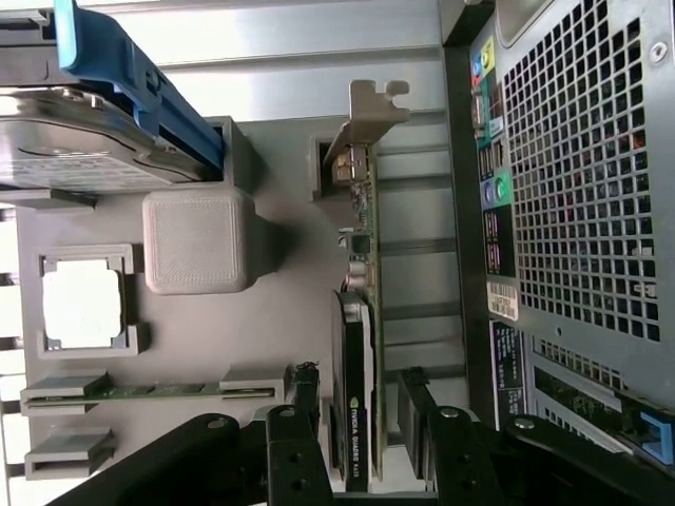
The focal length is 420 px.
[request] From the camera's point of view, which is nearer: the point at (242, 259) or the point at (413, 288)?
[reply] the point at (242, 259)
[request] Going by depth from the camera, is the point at (557, 342) the nearer one relative to the point at (212, 482)?
[reply] no
[request] Guess how far the point at (534, 171) is from the lens. Report lengths in m.
[reply] 0.179 m
[request] 0.2 m — is the point at (220, 218) closer than that to the camera?
[reply] yes
